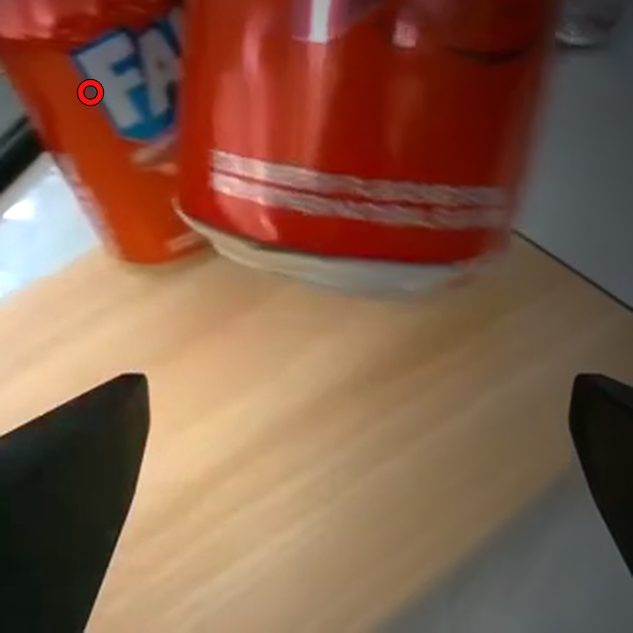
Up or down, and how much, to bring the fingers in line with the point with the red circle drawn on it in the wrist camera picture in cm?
up 4.6
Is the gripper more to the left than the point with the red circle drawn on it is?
No.
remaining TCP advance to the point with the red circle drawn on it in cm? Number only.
11.1
